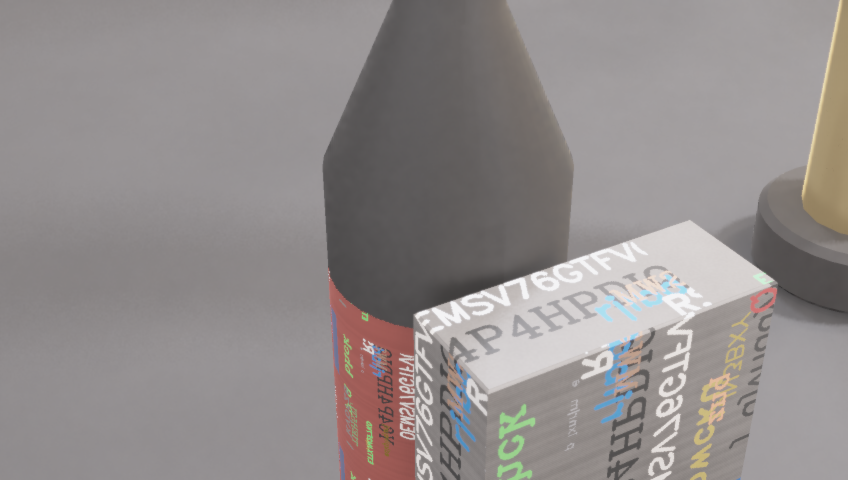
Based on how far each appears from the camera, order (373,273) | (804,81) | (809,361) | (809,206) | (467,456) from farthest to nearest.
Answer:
(804,81) > (809,206) > (809,361) > (373,273) > (467,456)

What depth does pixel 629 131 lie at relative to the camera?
77.3cm

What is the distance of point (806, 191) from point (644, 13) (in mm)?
346

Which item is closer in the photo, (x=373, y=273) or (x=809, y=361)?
(x=373, y=273)

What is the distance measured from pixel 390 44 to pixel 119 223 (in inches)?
15.31

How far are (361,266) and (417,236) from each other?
2.5 cm

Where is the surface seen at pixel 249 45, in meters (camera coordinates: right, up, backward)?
(-0.128, 0.143, -0.886)

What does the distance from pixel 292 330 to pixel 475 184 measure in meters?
0.285

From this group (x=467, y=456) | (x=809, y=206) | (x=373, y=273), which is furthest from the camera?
(x=809, y=206)

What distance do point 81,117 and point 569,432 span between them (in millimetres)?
551

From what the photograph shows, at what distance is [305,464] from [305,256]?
16.1 centimetres

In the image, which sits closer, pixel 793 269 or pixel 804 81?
pixel 793 269

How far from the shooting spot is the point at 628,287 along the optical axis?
0.339m

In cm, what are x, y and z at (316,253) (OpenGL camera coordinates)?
(-5.9, -0.7, -65.7)

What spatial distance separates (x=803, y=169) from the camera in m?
0.661

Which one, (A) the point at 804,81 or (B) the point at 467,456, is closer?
(B) the point at 467,456

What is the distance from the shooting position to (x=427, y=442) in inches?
13.69

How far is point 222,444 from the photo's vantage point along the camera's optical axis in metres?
0.531

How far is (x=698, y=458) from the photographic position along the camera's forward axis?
1.200 ft

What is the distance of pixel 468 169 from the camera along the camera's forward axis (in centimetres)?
33.1

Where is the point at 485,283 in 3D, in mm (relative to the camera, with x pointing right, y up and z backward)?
(18, -12, -346)

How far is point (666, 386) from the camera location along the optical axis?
339 mm

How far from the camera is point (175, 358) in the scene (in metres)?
0.582
